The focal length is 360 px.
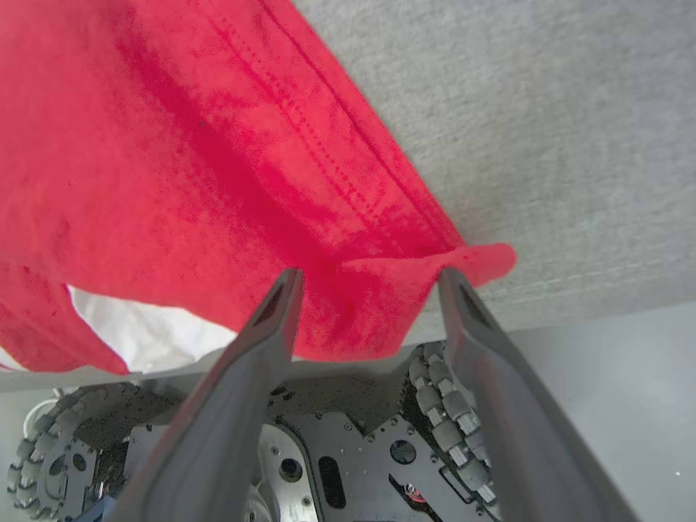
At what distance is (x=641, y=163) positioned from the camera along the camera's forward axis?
100 mm

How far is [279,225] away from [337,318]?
0.040 metres

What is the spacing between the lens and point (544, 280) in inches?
4.69

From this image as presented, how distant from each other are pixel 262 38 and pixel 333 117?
0.105ft

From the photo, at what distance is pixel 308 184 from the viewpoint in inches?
4.70

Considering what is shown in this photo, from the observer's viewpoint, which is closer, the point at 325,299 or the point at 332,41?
the point at 332,41

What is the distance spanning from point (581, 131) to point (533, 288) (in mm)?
52

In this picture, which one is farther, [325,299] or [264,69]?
[325,299]

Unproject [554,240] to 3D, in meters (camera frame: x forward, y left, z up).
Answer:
(0.114, -0.068, 0.007)

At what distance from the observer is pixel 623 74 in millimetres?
93

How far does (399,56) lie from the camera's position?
0.349 ft

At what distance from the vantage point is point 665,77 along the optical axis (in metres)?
0.090

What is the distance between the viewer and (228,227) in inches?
4.97

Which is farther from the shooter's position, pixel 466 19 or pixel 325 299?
pixel 325 299

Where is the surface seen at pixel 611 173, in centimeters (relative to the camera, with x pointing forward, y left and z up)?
(10.3, -8.0, 2.7)

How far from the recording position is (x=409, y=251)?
0.120 meters

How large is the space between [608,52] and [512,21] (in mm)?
28

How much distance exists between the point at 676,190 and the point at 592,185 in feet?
0.079

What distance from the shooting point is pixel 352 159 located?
11.3 cm

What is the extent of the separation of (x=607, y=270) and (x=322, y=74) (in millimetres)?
112

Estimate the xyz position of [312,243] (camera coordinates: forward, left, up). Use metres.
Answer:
(0.130, 0.013, 0.007)
